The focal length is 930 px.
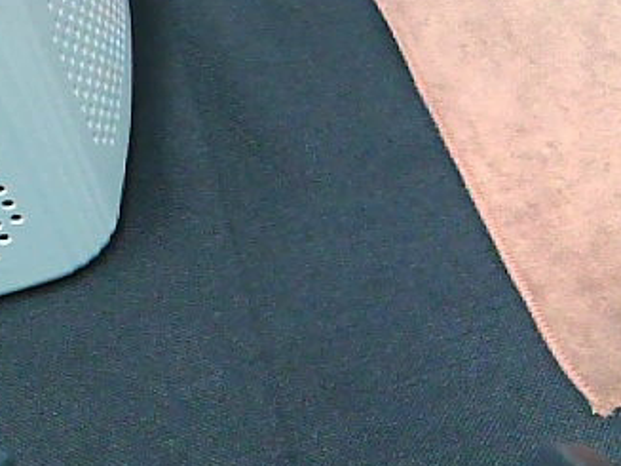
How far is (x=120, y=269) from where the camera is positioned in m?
0.459

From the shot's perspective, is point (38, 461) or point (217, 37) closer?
point (38, 461)

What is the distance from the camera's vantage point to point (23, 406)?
41.4cm

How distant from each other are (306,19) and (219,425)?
0.900ft

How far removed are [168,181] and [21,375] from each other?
129 mm

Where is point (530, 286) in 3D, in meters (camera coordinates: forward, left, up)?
(0.423, -0.098, -0.024)

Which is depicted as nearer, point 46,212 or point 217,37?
point 46,212

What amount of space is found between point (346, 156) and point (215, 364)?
0.138 meters

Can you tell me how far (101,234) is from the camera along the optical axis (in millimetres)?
454

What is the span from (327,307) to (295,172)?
8.9cm

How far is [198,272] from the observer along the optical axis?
45.0 centimetres

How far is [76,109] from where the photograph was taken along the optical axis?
0.405 meters

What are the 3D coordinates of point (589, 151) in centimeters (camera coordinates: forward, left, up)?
(47.2, -13.7, 4.0)

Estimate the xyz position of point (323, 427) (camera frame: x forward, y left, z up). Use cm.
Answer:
(38.7, -0.6, -8.1)

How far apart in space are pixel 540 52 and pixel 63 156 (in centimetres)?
26.9

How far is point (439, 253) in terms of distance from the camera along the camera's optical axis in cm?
44.1

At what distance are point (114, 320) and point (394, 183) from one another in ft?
0.505

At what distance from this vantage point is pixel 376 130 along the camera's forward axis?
0.501 m

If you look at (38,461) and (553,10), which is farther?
(553,10)

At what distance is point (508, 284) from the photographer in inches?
16.72

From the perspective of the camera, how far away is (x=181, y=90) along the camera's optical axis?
541mm
